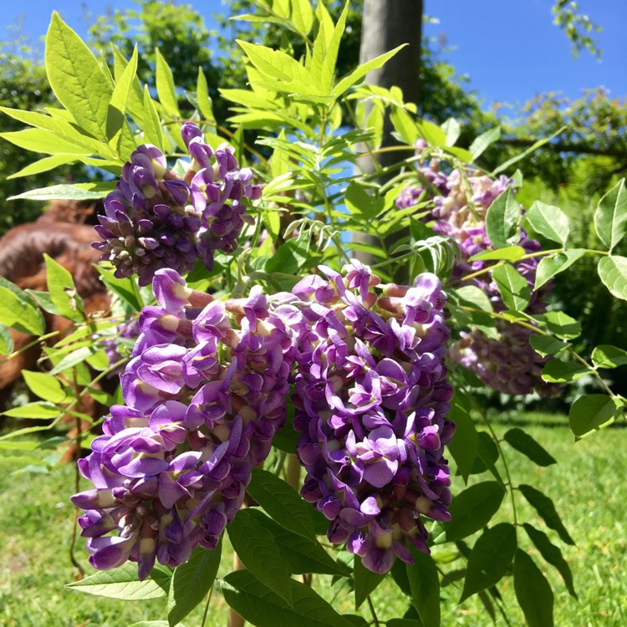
How big is the purple flower cluster at x=374, y=411 along its longest side?
Answer:
Roughly 10.3 cm at its longest.
Could you tell me the width of the green leaflet at x=77, y=78?
Answer:
Probably around 2.0 cm.
For my lab report, what is the width of the purple flower cluster at x=374, y=411?
Answer:
5.1 cm, roughly.
Does the green stem at x=519, y=260 or the purple flower cluster at x=374, y=411 sit farther from the camera?
Answer:
The more distant is the green stem.
